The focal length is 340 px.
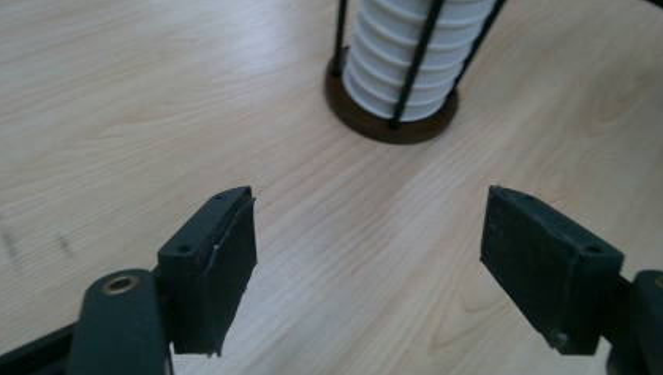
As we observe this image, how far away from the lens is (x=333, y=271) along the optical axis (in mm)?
194

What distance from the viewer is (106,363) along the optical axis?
0.049m

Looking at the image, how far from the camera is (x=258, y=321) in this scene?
0.574 feet

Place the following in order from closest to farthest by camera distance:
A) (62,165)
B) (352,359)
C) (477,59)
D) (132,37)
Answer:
(352,359) < (62,165) < (132,37) < (477,59)

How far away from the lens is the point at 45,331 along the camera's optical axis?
0.530ft

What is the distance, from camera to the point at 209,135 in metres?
0.234

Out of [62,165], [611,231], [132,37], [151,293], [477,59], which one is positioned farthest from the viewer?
[477,59]

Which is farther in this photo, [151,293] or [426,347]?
[426,347]

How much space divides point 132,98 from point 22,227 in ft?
0.345

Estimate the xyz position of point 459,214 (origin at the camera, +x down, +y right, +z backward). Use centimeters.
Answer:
(1.8, 8.4, -22.4)

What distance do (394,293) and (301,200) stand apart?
0.258 ft

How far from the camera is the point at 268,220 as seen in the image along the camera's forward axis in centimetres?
20.6

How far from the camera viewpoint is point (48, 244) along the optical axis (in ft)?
0.601

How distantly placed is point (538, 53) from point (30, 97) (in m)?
0.428

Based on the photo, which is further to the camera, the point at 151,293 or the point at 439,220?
the point at 439,220

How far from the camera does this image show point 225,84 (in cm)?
26.1

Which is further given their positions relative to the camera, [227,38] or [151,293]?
[227,38]

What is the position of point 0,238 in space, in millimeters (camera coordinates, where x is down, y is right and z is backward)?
(27, -176, -182)

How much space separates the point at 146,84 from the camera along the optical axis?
251mm

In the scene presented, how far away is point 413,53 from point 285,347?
17.6 centimetres

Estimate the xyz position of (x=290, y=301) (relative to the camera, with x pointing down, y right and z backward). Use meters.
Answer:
(0.061, -0.022, -0.182)

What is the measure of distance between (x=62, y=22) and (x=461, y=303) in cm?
36.1
